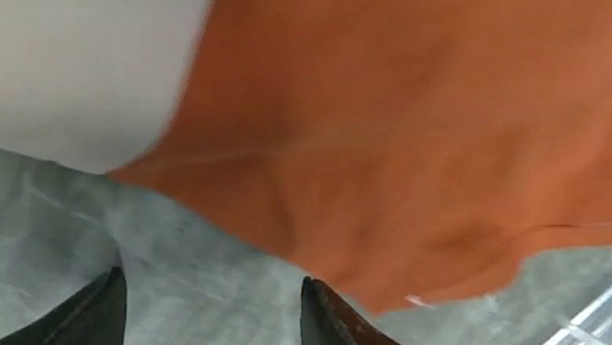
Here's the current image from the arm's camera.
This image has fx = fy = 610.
Input: In this picture, the orange cloth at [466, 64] is left of the gripper or right?
[a] right [b] left
Output: a
Input: Report the distance the orange cloth lies ahead of the fingertips along the gripper's heading.
[a] 7 cm [b] 4 cm
Output: b
